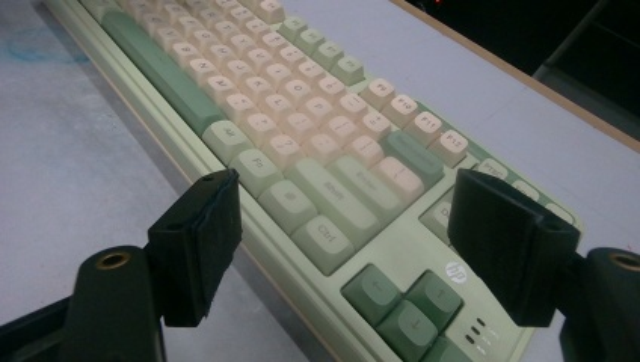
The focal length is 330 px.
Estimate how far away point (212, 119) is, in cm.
16.8
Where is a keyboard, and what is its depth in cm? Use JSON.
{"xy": [257, 100], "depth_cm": 18.8}
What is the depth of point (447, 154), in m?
0.188
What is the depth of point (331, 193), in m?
0.152
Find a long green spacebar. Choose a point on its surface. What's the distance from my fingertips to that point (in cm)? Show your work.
Where the fingertips would meet: at (345, 200), depth ≈ 11.2 cm
Long green spacebar: at (193, 106), depth ≈ 16.9 cm
Forward = object depth − fingertip depth = 16.9 − 11.2 = 5.7 cm
Right of the fingertips ≈ -7.3 cm
Down from the fingertips ≈ -4.5 cm
Total distance = √(forward² + right² + down²) = √(5.7² + (-7.3)² + (-4.5)²) = 10.3 cm
